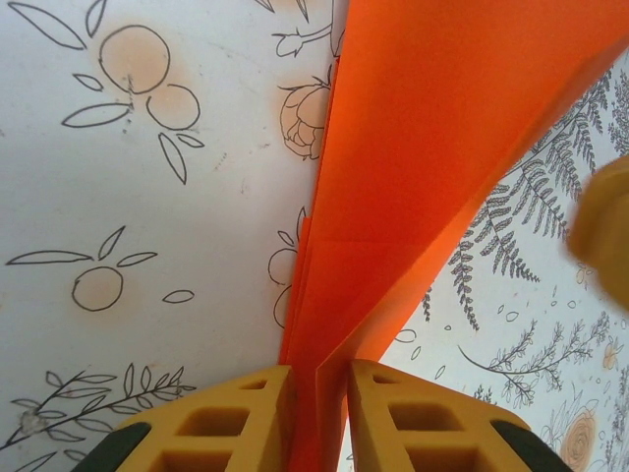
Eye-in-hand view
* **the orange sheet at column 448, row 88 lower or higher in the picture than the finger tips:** Higher
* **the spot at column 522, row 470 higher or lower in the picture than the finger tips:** Lower
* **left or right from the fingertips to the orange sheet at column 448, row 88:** Right
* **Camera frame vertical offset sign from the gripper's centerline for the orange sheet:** Up
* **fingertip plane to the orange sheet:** 0.029 m
